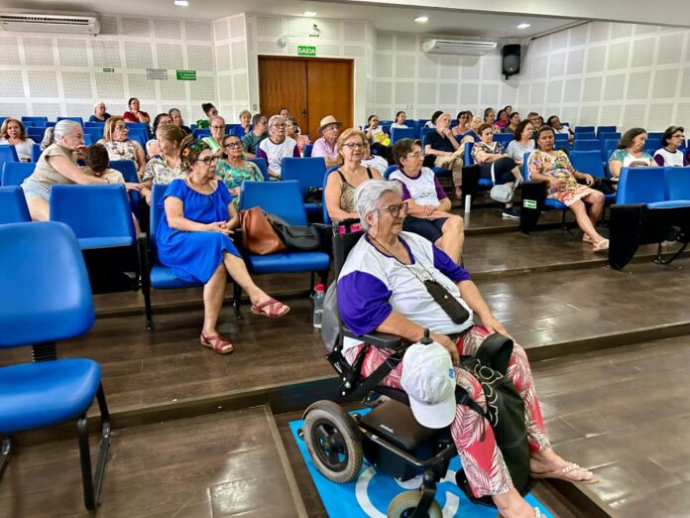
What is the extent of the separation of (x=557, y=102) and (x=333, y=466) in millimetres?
12166

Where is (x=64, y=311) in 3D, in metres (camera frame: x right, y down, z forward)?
(-1.00, 0.19, 1.73)

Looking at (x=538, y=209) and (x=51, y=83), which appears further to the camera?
(x=51, y=83)

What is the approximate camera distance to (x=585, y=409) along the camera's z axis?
219 cm

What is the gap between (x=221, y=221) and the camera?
2.86 metres

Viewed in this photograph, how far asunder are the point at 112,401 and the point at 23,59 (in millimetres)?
10330

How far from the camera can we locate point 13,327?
167cm

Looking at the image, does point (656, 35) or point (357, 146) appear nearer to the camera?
point (357, 146)

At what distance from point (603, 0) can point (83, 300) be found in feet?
27.3

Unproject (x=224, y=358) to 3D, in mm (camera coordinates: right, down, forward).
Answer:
(-615, 509, 2465)

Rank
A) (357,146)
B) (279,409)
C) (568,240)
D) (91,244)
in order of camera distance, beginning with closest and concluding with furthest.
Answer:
1. (279,409)
2. (91,244)
3. (357,146)
4. (568,240)

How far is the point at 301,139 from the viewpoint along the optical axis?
6.41 metres

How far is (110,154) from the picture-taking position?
15.1ft

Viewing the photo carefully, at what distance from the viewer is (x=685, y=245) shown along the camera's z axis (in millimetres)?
4168

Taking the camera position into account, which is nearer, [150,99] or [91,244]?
[91,244]

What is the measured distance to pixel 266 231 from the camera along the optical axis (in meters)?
2.86

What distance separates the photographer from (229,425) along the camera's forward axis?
204 centimetres

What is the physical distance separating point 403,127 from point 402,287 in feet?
21.6

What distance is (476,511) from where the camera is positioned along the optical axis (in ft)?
5.36

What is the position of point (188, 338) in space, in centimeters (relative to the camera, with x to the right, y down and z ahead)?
(-87, 45, 271)

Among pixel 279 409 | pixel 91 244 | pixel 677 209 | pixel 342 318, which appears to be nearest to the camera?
pixel 342 318

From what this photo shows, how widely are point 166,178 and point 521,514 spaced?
3.07 m

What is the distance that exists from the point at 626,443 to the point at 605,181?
3742mm
